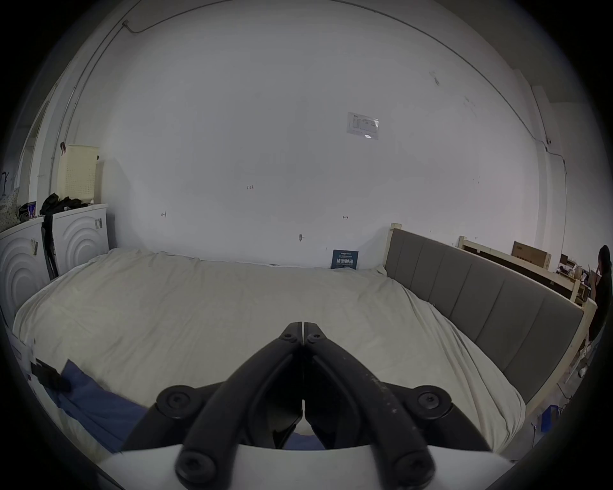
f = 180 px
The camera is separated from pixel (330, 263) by 120 centimetres.
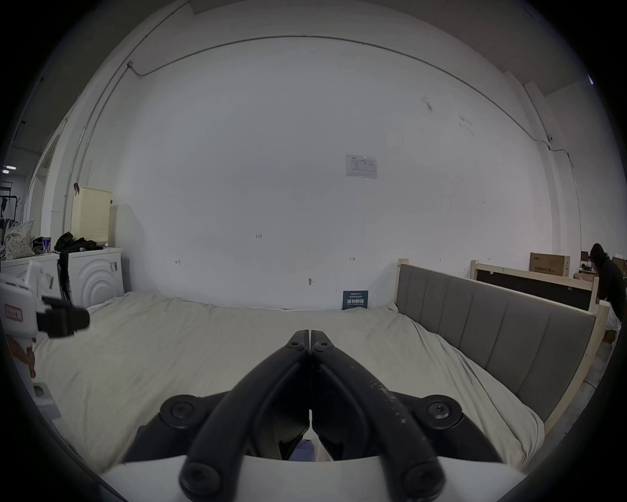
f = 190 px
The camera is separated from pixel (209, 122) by 108 centimetres.
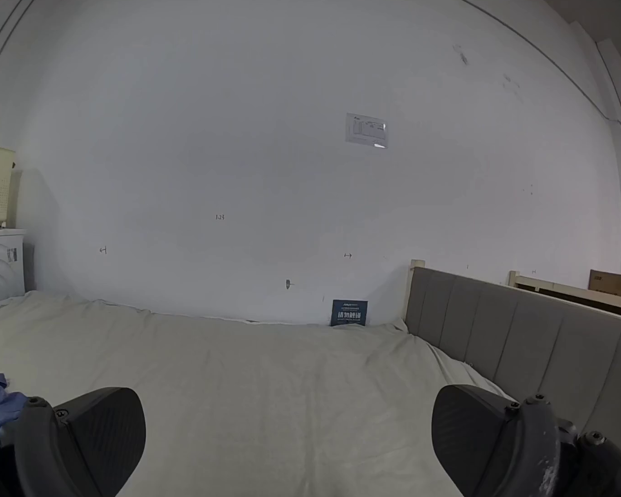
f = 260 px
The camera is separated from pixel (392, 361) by 77 centimetres.
